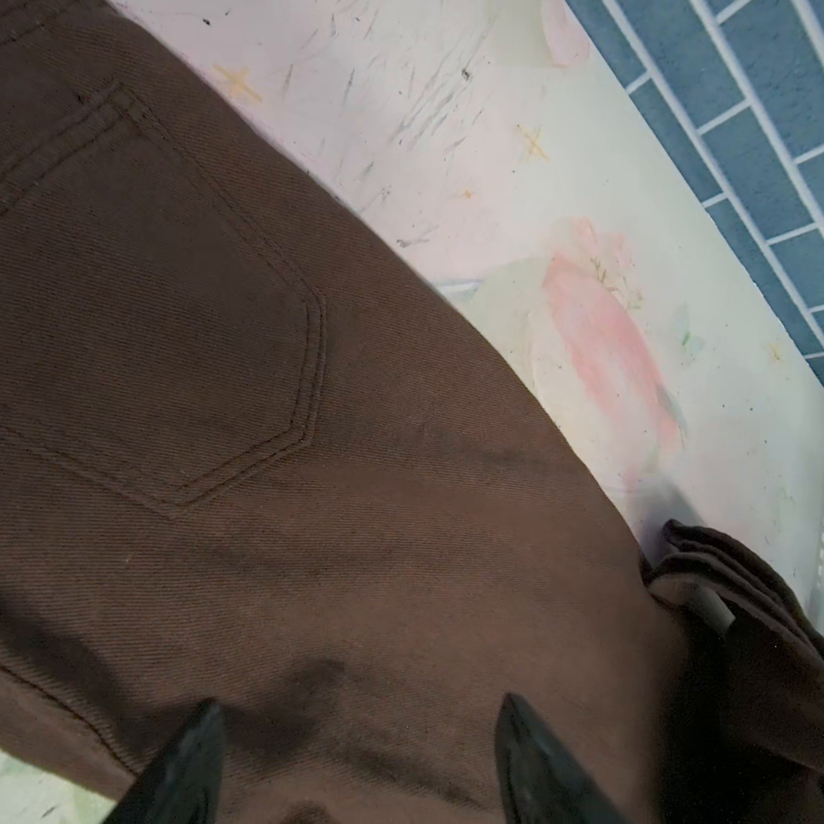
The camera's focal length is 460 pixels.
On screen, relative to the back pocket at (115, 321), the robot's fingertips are lower.
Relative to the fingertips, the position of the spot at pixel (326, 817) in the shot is lower.
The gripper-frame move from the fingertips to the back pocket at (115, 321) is 8.8 centimetres to the left, 5.0 centimetres up and 11.3 centimetres forward.
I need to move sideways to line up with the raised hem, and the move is 25.0 centimetres to the right.
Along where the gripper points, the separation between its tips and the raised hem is 17.7 centimetres.
